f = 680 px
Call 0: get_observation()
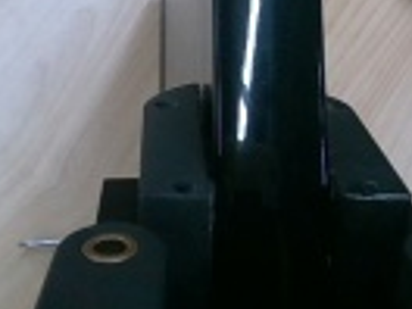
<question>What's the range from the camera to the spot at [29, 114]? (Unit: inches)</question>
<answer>14.3 inches</answer>
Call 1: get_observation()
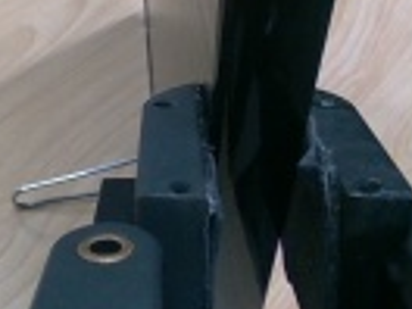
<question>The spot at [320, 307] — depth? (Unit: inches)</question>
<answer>3.4 inches</answer>
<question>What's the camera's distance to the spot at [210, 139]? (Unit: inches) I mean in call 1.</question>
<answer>3.7 inches</answer>
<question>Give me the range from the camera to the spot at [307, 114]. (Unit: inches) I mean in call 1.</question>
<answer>3.4 inches</answer>
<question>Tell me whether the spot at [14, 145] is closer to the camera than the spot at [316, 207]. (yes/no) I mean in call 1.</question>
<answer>No</answer>
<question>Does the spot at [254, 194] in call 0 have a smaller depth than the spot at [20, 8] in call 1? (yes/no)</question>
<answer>Yes</answer>
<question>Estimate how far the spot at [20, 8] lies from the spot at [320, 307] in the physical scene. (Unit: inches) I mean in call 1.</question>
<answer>14.0 inches</answer>
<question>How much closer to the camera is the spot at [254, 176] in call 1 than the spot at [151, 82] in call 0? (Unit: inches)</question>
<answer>11.5 inches</answer>
